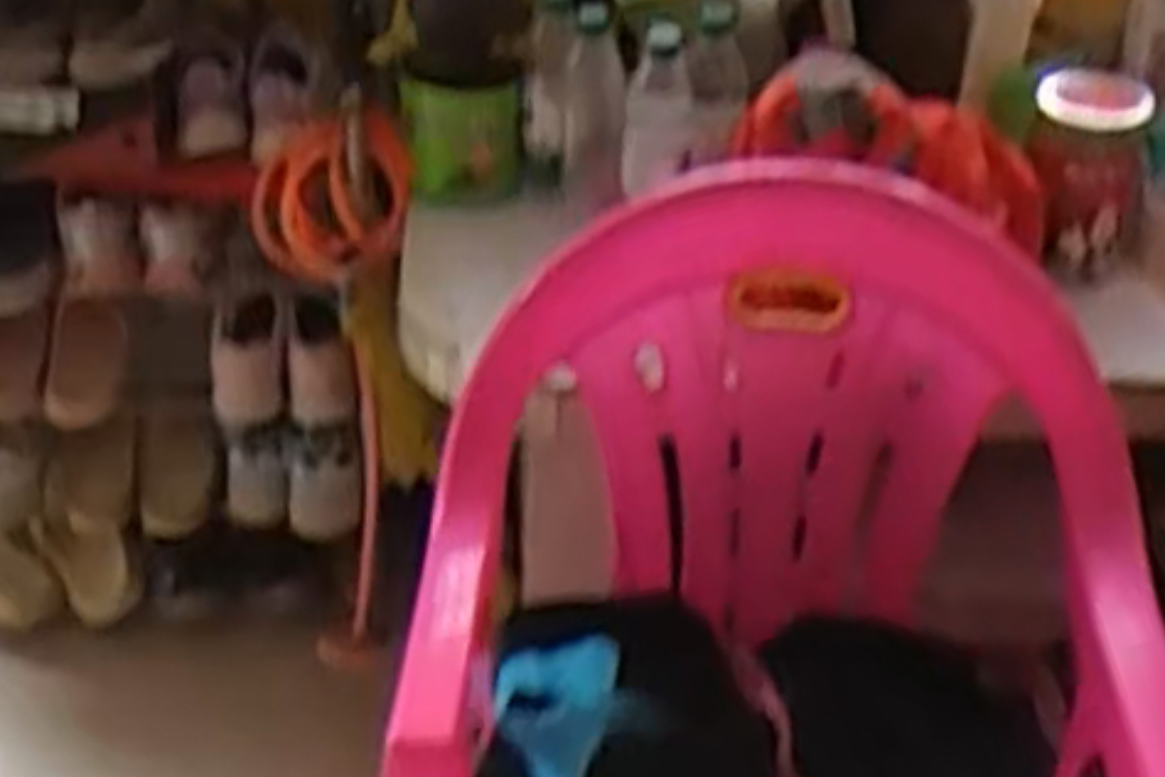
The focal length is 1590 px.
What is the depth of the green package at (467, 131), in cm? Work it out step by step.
Endpoints: (457, 87), (457, 202)
Actual size ≈ 11.1 cm
Size in the image = 202 - 87 = 115 px
Depth = focal length × actual size / size in the image = 1590 × 11.1 / 115 = 153.5 cm
